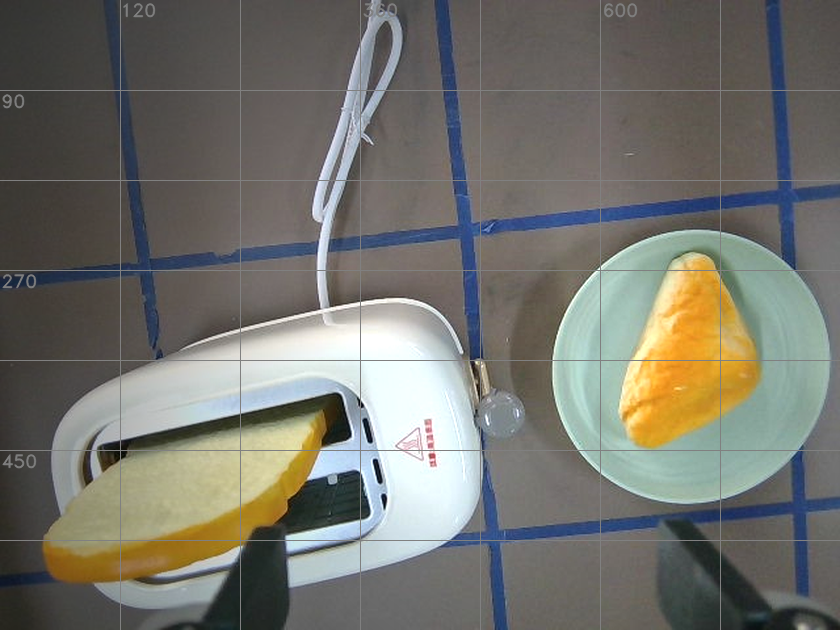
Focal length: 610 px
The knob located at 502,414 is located 16.3 centimeters from the end effector's fingertips.
